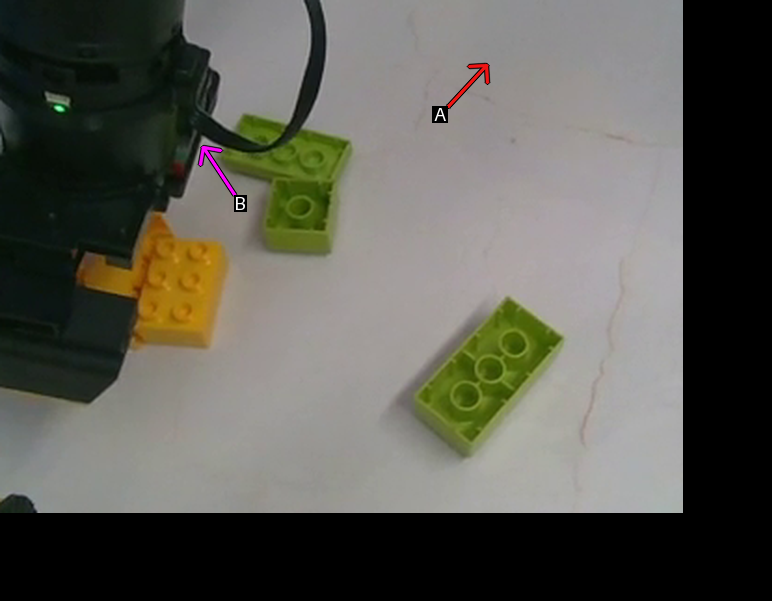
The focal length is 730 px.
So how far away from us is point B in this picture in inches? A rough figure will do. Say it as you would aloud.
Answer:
sixteen inches
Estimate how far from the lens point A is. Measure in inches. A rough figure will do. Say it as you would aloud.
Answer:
seventeen inches
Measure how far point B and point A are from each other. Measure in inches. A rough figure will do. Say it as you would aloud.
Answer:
seven inches
